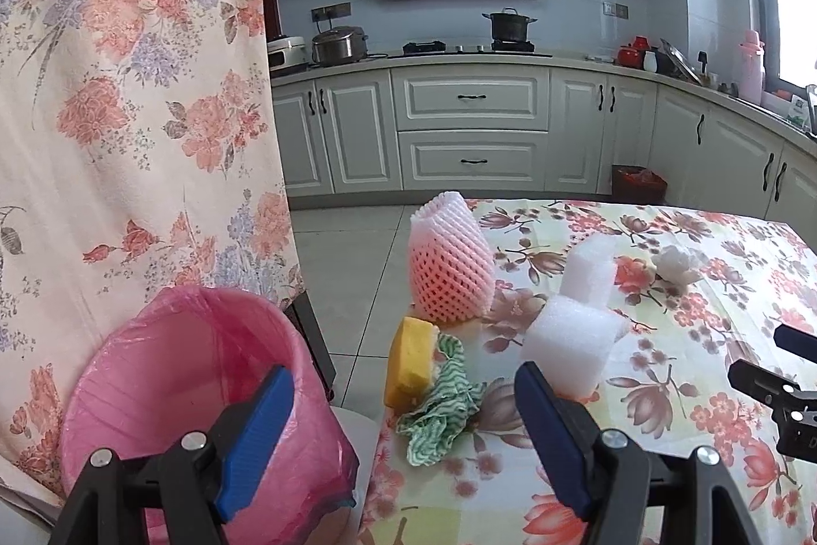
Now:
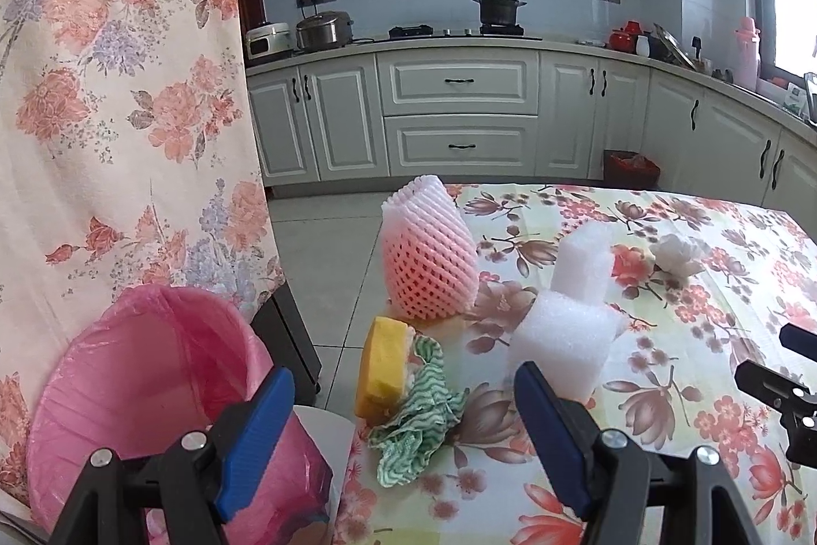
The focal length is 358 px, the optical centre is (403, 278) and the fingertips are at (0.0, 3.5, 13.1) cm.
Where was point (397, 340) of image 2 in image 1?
[424, 337]
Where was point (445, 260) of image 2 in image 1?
[466, 268]
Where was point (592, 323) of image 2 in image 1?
[596, 324]
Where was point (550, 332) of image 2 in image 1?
[559, 332]
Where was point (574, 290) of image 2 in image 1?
[580, 296]
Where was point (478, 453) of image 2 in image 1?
[494, 439]
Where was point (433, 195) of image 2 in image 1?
[455, 209]
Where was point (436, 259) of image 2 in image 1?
[458, 267]
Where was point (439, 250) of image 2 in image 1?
[461, 258]
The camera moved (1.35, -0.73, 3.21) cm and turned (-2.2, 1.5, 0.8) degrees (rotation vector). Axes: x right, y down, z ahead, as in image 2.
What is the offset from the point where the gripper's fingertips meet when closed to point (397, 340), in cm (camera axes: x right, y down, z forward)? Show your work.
In image 1: (424, 337)
Lens distortion: small
Corrected for the turn = (424, 337) rotated by (2.2, -1.5, -0.8) degrees = (415, 323)
Parallax in x = 415 - 397 = 18 px
Pixels from centre = 415 - 403 = 12 px
Depth = (focal length · move right - pixels from centre · move ahead) / parallax = (358 · 1.35 - 12 · 3.21) / 18 = (483.3 - 38.52) / 18 = 444.78 / 18 = 24.7 cm
Right of the camera = (x - centre x) · depth / focal length = (397 - 403) · 24.7 / 358 = -0.4 cm
Down from the camera = (y - centre y) · depth / focal length = (340 - 278) · 24.7 / 358 = 4.3 cm
Offset = (right, down, depth) - fingertips = (-0.4, 4.3, 24.7) - (0.0, 3.5, 13.1) = (-0.4, 0.8, 11.6) cm
Is that point where the fingertips would close? no
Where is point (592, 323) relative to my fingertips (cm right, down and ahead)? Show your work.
In image 1: (596, 324)
Lens distortion: large, but it mostly cancels out here
Corrected for the turn = (596, 324) rotated by (2.2, -1.5, -0.8) degrees = (584, 307)
Parallax in y = 307 - 323 = -16 px
Pixels from centre = 307 - 278 = 29 px
Depth = (focal length · move down - pixels from centre · move ahead) / parallax = (358 · (-0.73) - 29 · 3.21) / (-16) = (-261.34 - 93.09) / (-16) = -354.43 / (-16) = 22.2 cm
Right of the camera ≈ 13.1 cm
Down from the camera ≈ 3.1 cm
Offset = (right, down, depth) - fingertips = (13.1, 3.1, 22.2) - (0.0, 3.5, 13.1) = (13.1, -0.4, 9.1) cm
Is that point where the fingertips would close? no
